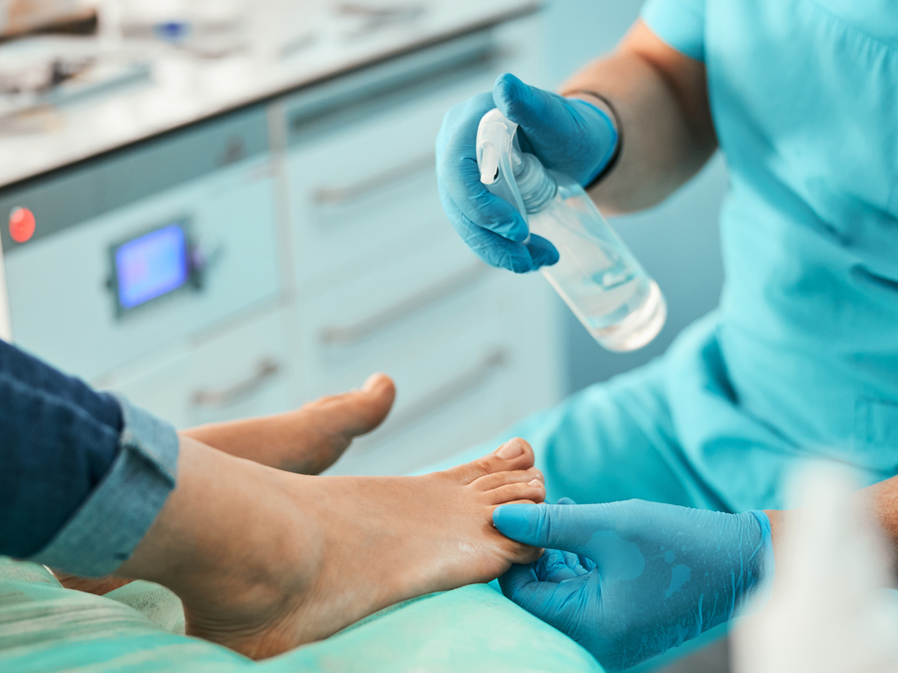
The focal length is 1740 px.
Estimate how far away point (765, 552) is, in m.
1.144
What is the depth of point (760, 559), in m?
1.142
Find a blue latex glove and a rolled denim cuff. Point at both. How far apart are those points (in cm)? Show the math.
Blue latex glove: at (635, 573), depth ≈ 111.0 cm
Rolled denim cuff: at (119, 499), depth ≈ 95.4 cm
Difference across the image ≈ 29.8 cm
Depth difference = 111.0 - 95.4 = 15.6 cm
Total distance = √(difference across the image² + depth difference²) = √(29.8² + 15.6²) = 33.6 cm
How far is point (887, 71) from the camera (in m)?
1.269
